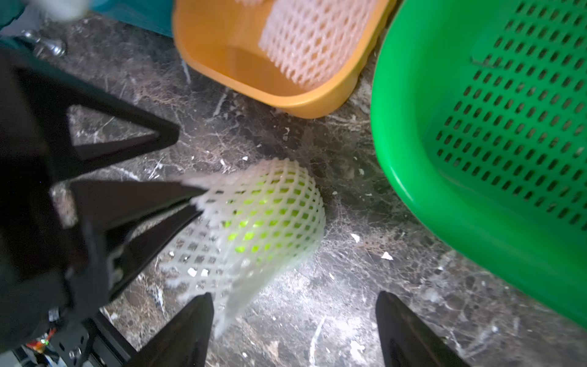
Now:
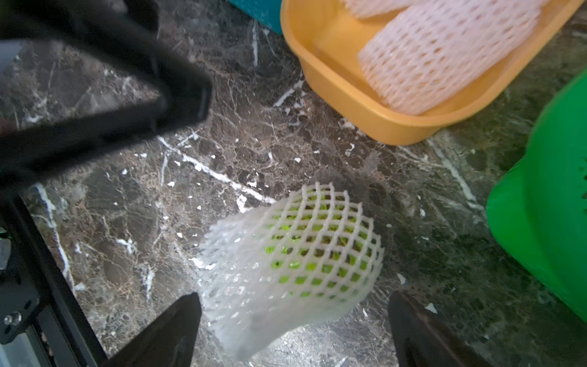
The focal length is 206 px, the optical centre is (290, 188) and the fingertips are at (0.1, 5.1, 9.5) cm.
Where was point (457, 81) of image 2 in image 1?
[346, 40]
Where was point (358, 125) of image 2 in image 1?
[285, 110]
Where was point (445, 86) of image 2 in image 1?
[336, 49]
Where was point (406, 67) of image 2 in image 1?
[295, 44]
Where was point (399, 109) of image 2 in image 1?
[307, 85]
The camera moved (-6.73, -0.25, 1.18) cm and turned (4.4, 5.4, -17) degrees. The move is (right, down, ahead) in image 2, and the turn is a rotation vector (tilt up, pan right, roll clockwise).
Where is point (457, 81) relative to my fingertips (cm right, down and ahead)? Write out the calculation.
Same point in image 1: (346, 40)
Lens distortion: small
With the camera's turn undone = (346, 40) rotated by (-4.4, -5.4, 17) degrees = (359, 84)
Parallax in x = 359 - 457 = -98 px
Pixels from centre = 359 - 290 = 69 px
Depth = (focal length * move right - pixels from centre * move ahead) / parallax = (206 * (-6.73) - 69 * 1.18) / (-98) = (-1386.38 - 81.42) / (-98) = -1467.8 / (-98) = 15.0 cm
Right of the camera: about 12.2 cm
Down from the camera: about -7.3 cm
From the fingertips = (right, down, depth) - fingertips = (12.2, -7.3, 15.0) - (0.1, 5.1, 9.5) = (12.1, -12.4, 5.5) cm
Between the fingers? no
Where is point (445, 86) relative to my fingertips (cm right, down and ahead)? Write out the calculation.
Same point in image 1: (336, 49)
Lens distortion: small
With the camera's turn undone = (336, 49) rotated by (-4.4, -5.4, 17) degrees = (348, 89)
Parallax in x = 348 - 445 = -97 px
Pixels from centre = 348 - 290 = 58 px
Depth = (focal length * move right - pixels from centre * move ahead) / parallax = (206 * (-6.73) - 58 * 1.18) / (-97) = (-1386.38 - 68.44) / (-97) = -1454.82 / (-97) = 15.0 cm
Right of the camera: about 11.3 cm
Down from the camera: about -7.0 cm
From the fingertips = (right, down, depth) - fingertips = (11.3, -7.0, 15.0) - (0.1, 5.1, 9.5) = (11.2, -12.1, 5.5) cm
Between the fingers? no
